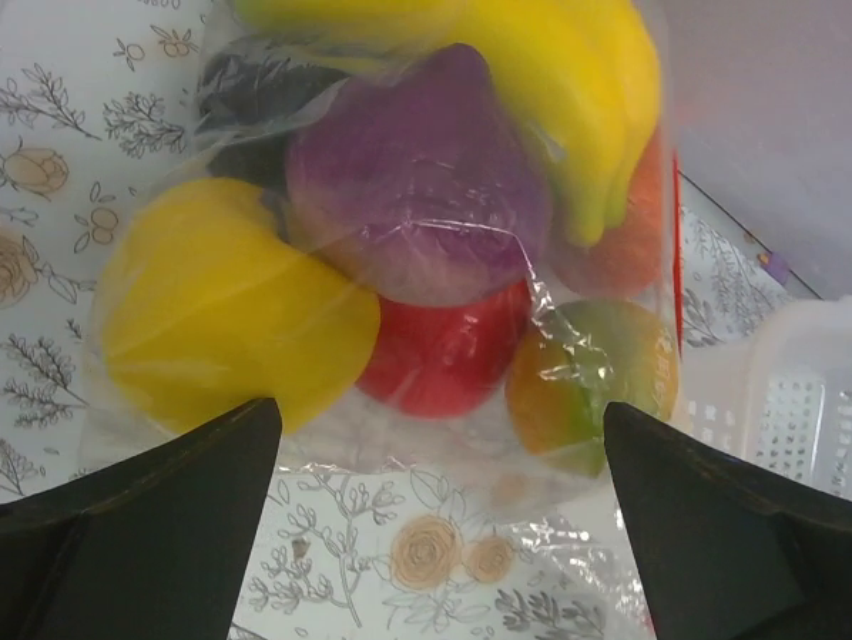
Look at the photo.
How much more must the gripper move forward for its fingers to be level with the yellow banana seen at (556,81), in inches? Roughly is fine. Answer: The yellow banana seen at (556,81) is 3 in ahead.
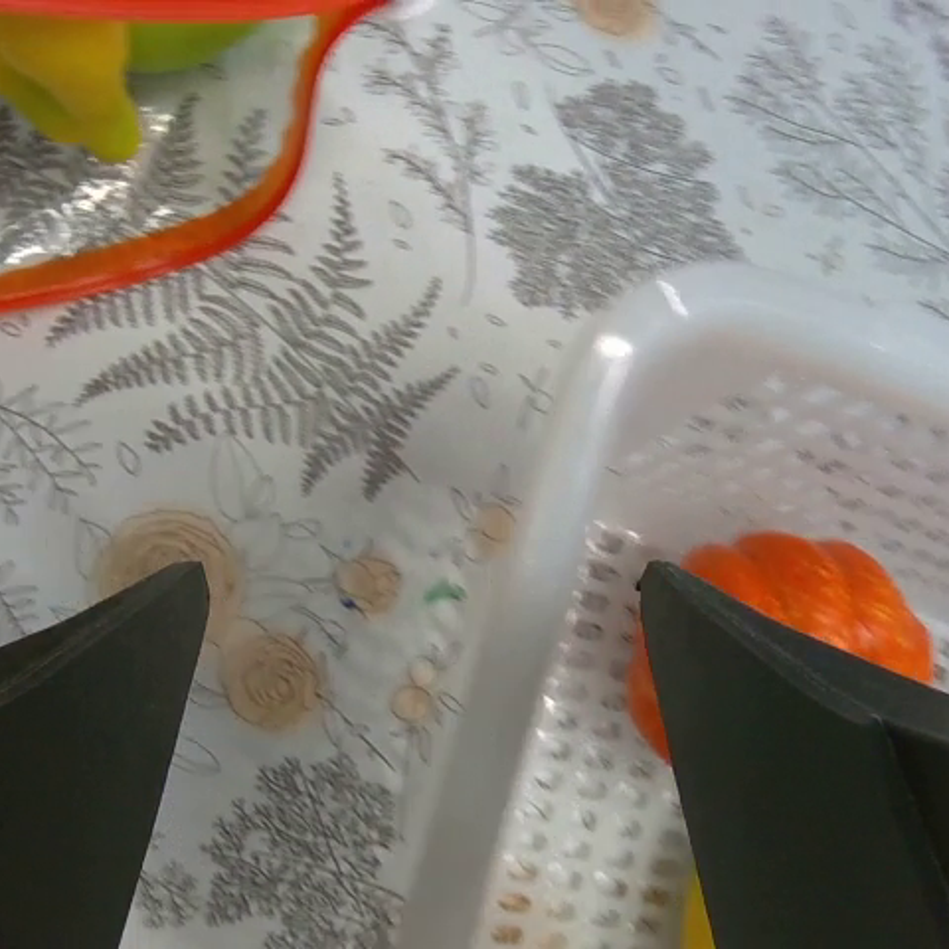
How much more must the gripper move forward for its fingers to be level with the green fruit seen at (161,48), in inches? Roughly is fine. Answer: The green fruit seen at (161,48) is 5 in ahead.
